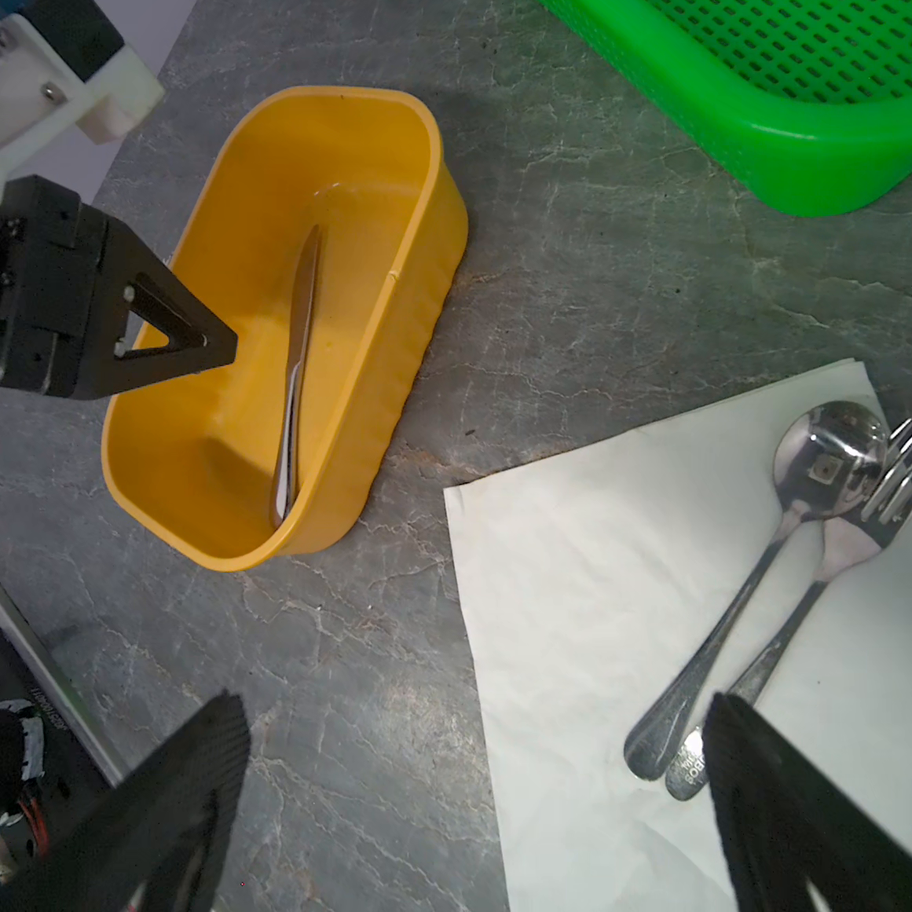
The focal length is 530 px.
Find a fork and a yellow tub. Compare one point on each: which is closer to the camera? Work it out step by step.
Fork: at (860, 533), depth ≈ 20.7 cm
Yellow tub: at (331, 157), depth ≈ 34.5 cm
Compare the depths: 20.7 < 34.5
Answer: fork
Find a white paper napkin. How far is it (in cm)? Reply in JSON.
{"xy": [609, 543], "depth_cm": 24.3}
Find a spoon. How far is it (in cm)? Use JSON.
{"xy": [829, 455], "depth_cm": 21.4}
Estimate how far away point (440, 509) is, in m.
0.284
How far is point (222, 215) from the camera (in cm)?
33.2
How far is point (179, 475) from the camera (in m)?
0.329
